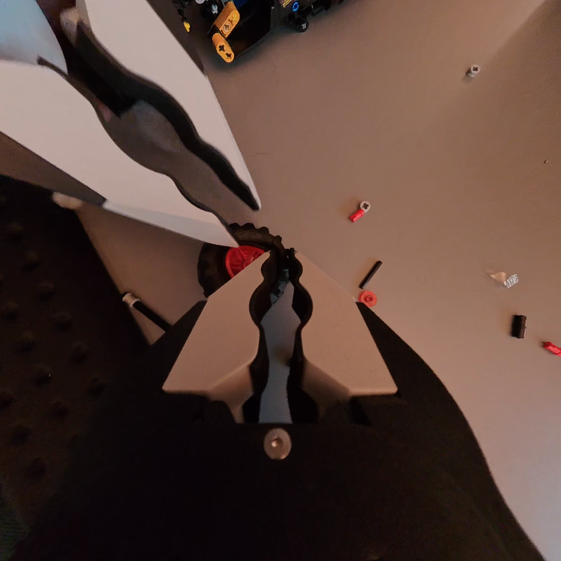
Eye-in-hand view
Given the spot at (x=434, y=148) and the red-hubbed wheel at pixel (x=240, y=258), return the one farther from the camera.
The spot at (x=434, y=148).
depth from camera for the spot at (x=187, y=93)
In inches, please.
3.9 in.
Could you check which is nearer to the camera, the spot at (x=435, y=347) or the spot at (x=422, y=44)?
The spot at (x=435, y=347).
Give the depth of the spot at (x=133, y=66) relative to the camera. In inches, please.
3.4 in.
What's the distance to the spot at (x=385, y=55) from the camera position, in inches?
7.5 in.
